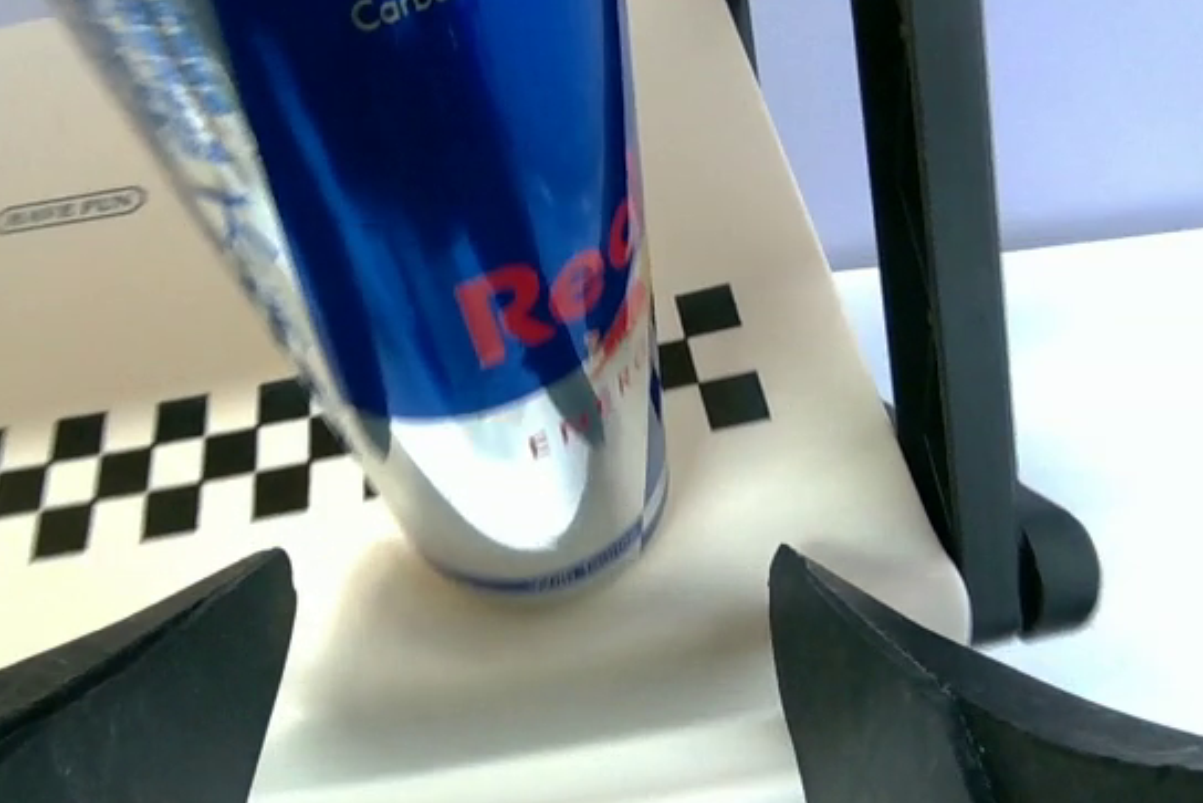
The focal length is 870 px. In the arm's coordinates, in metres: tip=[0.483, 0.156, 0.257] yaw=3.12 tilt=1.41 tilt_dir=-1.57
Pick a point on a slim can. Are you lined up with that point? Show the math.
Slim can: at (390, 122)
Where the gripper would land if it went straight down: (526, 574)
Gap right in the picture ≈ 0.007 m (measured parallel to the ground, though from here the point appears left of the landing spot)
Gap up in the picture ≈ 0.000 m
Picture right, in the arm's axes = (cos(yaw), sin(yaw)) = (cos(3.12), sin(3.12)) = (-1.000, 0.022)
Picture up, in the arm's axes = (-sin(yaw), cos(yaw)) = (-0.022, -1.000)
Move = gap right × picture right + gap up × picture up = 0.007 × (-1.000, 0.022) + 0.000 × (-0.022, -1.000) = (-0.007, 0.000) m
New position = tip + move = (0.483, 0.156) + (-0.007, 0.000) = (0.476, 0.156) m
Distance to move = √((-0.007)² + 0.000²) = 0.007 m
Lined up (within 0.02 m)? 0.007 < 0.02, so yes
